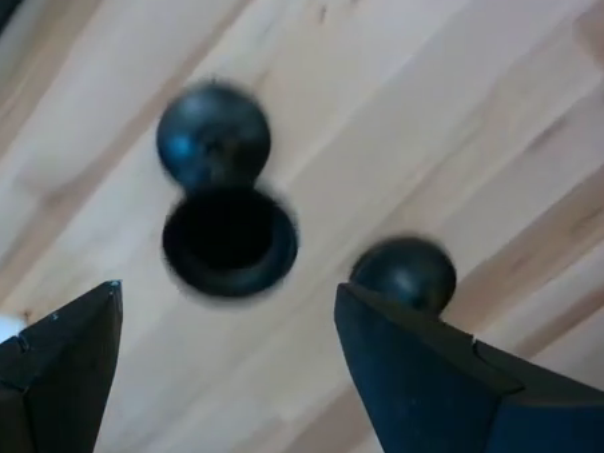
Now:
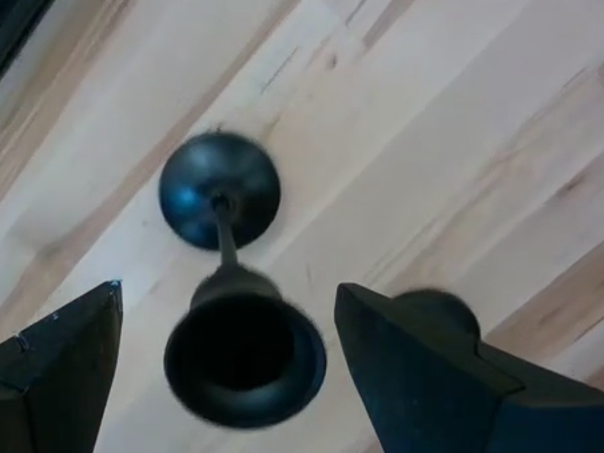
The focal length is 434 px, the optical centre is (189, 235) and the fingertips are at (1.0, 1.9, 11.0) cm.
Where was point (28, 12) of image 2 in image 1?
out of view
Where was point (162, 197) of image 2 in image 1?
[160, 145]
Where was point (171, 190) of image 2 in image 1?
[168, 139]
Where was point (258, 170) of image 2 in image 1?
[250, 121]
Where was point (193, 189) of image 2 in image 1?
[189, 136]
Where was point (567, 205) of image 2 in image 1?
[543, 151]
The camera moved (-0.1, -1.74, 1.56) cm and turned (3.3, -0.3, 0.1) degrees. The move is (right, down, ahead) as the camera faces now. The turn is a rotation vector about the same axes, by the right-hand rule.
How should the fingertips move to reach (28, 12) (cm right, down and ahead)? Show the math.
Match in image 1: out of view, so can't triangulate
Depth ≈ 21.9 cm
Right of the camera ≈ -8.2 cm
Down from the camera ≈ -11.4 cm
Offset = (right, down, depth) - fingertips = (-8.2, -11.4, 21.9) - (1.0, 1.9, 11.0) = (-9.2, -13.3, 10.9) cm
Would the fingertips close on that exact spot? no
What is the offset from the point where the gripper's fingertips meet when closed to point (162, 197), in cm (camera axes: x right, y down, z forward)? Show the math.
Match in image 1: (160, 145)
Lens distortion: small
With the camera's turn undone = (160, 145) rotated by (-3.3, 0.3, -0.1) degrees = (162, 171)
Shift in y = 171 - 197 = -26 px
Pixels from centre = 171 - 235 = -64 px
Depth = (focal length * move down - pixels from centre * move ahead) / shift = (434 * (-1.74) - (-64) * 1.56) / (-26) = (-755.16 - (-99.84)) / (-26) = -655.32 / (-26) = 25.2 cm
Right of the camera = (x - centre x) * depth / focal length = (162 - 189) * 25.2 / 434 = -1.6 cm
Down from the camera = (y - centre y) * depth / focal length = (197 - 235) * 25.2 / 434 = -2.2 cm
Offset = (right, down, depth) - fingertips = (-1.6, -2.2, 25.2) - (1.0, 1.9, 11.0) = (-2.6, -4.1, 14.2) cm
Would the fingertips close on that exact spot? no
